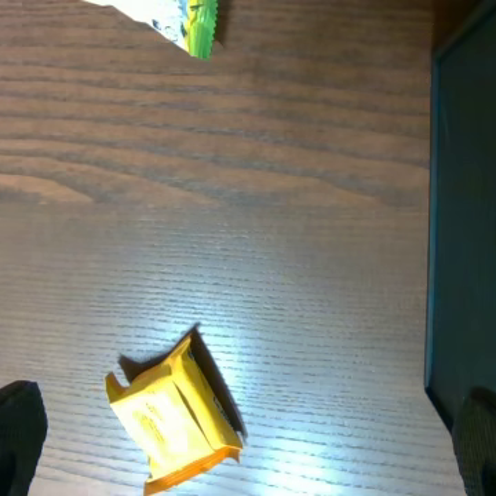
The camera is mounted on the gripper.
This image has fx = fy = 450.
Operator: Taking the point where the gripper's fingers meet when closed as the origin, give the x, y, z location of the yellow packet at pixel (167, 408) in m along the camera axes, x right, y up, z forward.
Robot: (-0.042, -0.053, 0.147)
